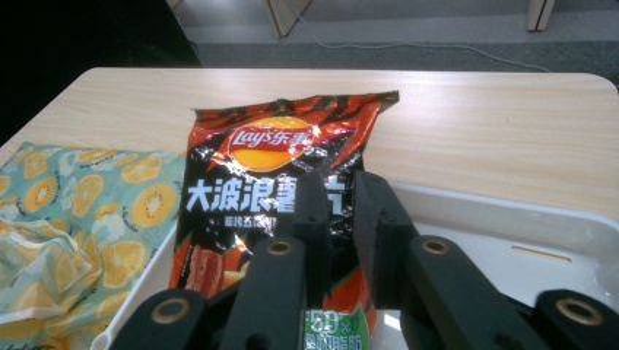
nearer of point (380, 80) and point (546, 113)	point (546, 113)
distance between point (380, 80) and point (488, 226)	21.1 cm
point (422, 203) ↔ point (137, 104) distance	44.5 cm
line length point (575, 78) to point (546, 113)	5.6 cm
camera range to point (488, 226)	23.8 cm
point (422, 203) observed depth	24.7 cm
